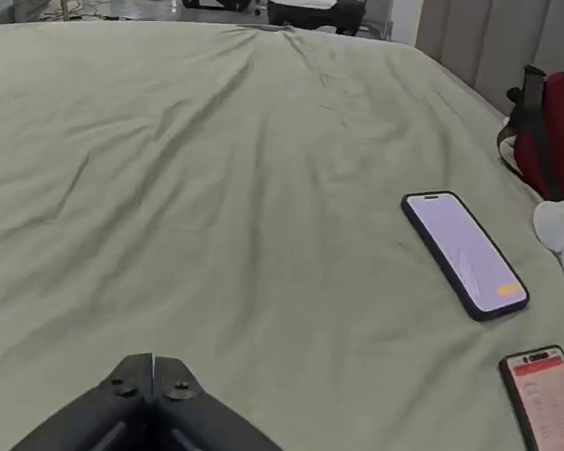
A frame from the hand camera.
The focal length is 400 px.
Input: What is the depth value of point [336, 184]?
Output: 0.440 m
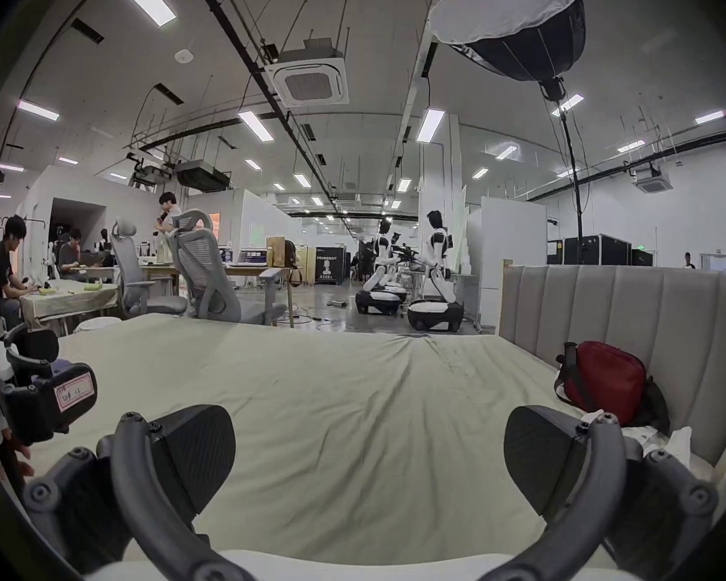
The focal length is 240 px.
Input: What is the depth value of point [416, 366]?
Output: 0.731 m
